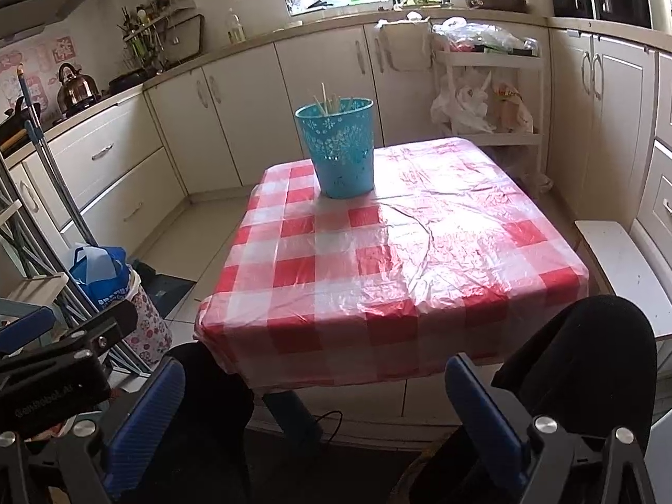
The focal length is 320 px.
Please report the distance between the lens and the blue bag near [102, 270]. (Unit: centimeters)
From the lens, the blue bag near [102, 270] is about 78.0 centimeters away.

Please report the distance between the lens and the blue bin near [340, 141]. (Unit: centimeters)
From the lens, the blue bin near [340, 141] is about 48.6 centimeters away.

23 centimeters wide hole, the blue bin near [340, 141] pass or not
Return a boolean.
true

